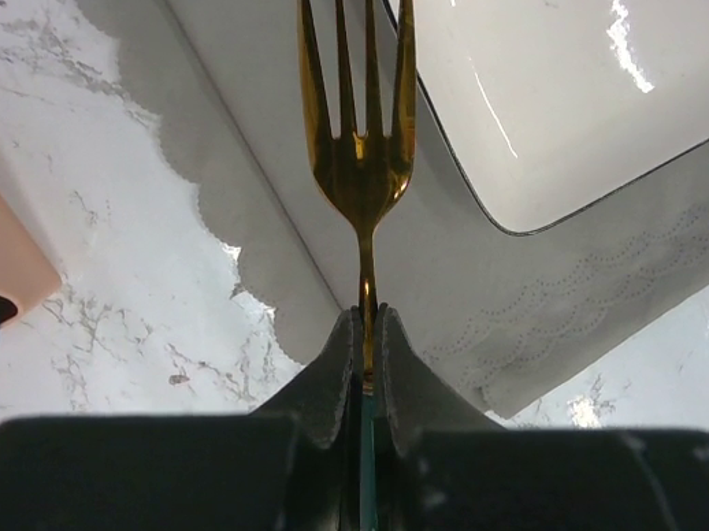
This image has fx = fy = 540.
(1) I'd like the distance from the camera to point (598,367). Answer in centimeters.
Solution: approximately 33.1cm
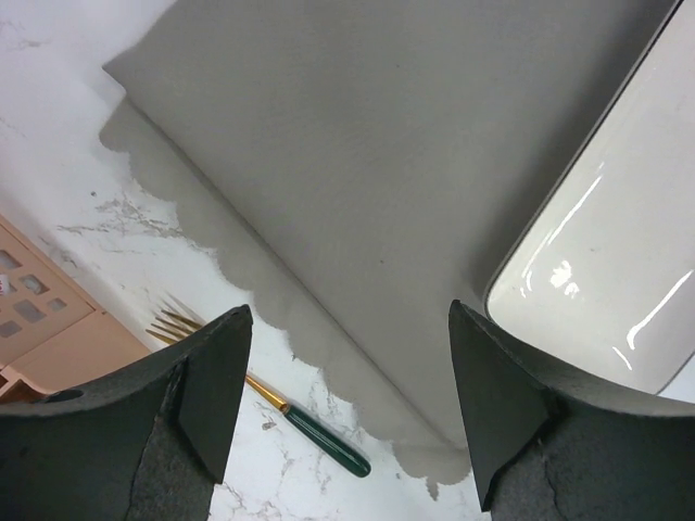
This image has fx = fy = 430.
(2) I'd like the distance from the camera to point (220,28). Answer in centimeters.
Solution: approximately 25.1cm
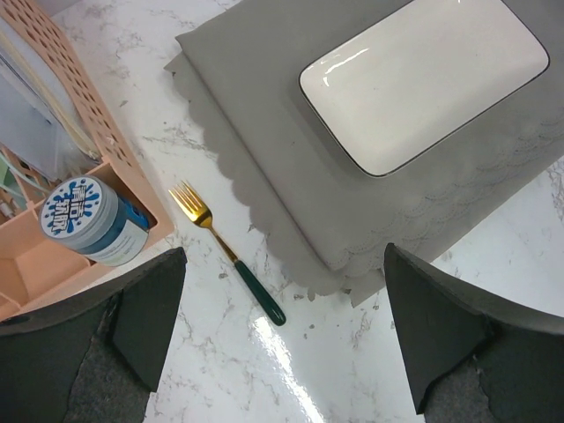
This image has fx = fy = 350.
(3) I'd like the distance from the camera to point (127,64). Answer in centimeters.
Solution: approximately 43.8cm
